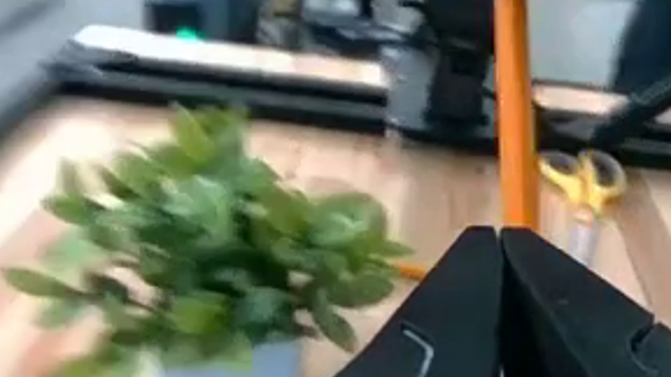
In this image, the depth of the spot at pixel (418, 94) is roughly 0.721 m.
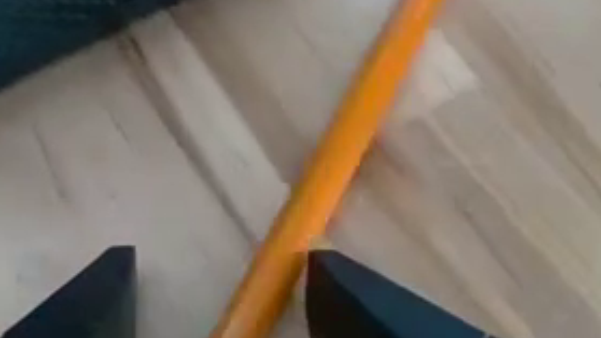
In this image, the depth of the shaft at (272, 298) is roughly 0.110 m.
